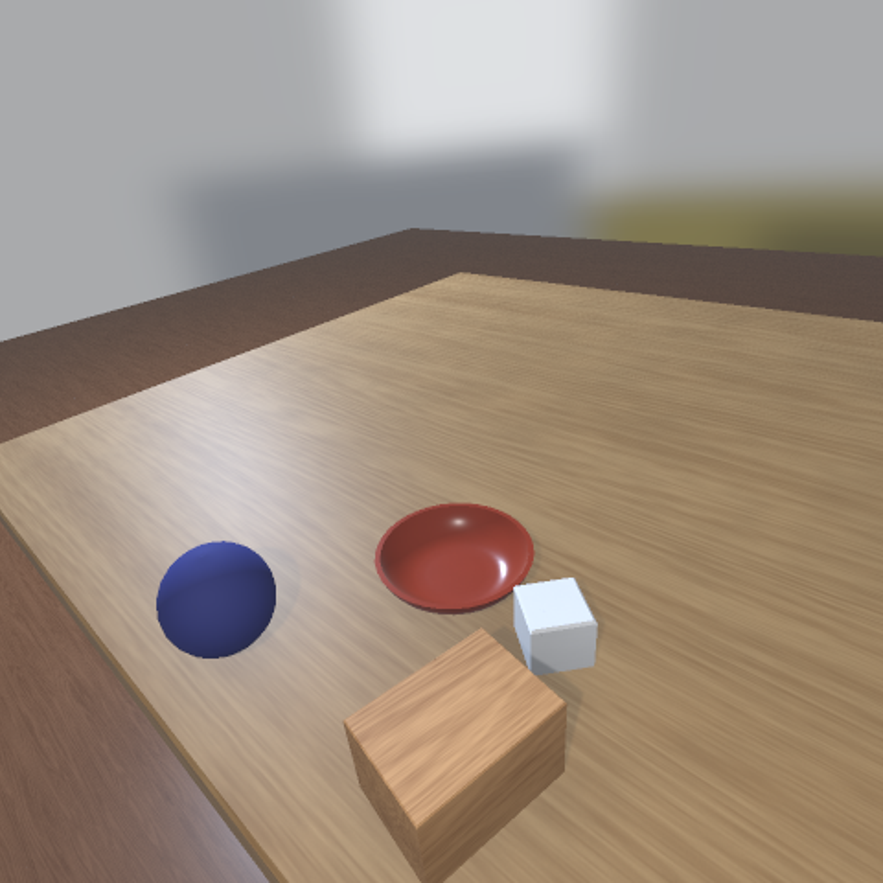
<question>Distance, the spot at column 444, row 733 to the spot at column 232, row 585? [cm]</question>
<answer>12.3 centimeters</answer>
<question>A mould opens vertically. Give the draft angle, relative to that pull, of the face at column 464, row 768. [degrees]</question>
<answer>90°</answer>
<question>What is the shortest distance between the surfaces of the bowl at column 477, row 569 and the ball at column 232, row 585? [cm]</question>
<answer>5.2 centimeters</answer>
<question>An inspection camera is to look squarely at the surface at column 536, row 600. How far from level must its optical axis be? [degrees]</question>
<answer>90°</answer>
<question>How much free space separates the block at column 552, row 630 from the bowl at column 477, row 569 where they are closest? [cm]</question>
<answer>0.5 centimeters</answer>
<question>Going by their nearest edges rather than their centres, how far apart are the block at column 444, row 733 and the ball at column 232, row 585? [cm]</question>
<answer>8.3 centimeters</answer>
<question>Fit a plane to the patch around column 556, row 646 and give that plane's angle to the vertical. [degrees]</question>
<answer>0°</answer>
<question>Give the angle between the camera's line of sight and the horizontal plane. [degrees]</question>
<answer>30°</answer>
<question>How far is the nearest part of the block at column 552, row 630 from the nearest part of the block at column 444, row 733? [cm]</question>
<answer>2.1 centimeters</answer>
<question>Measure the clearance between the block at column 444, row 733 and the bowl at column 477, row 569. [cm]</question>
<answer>3.3 centimeters</answer>
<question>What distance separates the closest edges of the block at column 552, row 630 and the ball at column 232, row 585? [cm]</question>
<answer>11.9 centimeters</answer>
